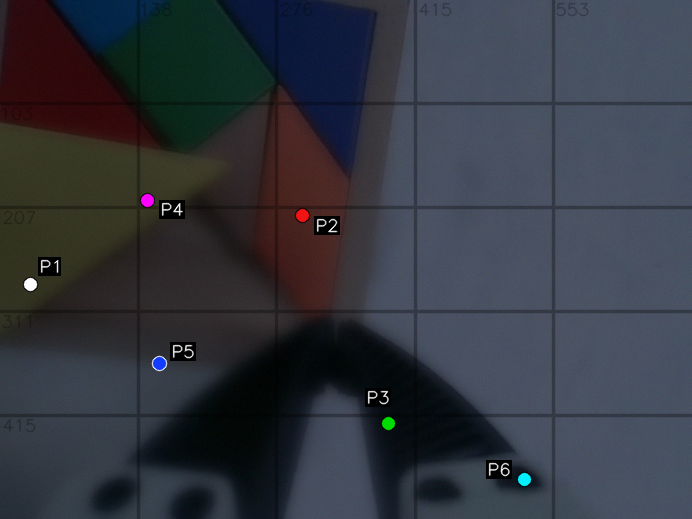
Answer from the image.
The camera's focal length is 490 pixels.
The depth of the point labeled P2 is 15.7 centimetres.
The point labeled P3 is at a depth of 9.1 centimetres.
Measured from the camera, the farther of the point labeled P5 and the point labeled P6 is the point labeled P5.
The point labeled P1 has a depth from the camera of 14.3 centimetres.
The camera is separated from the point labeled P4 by 14.3 centimetres.
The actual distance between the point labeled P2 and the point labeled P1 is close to 8.2 centimetres.
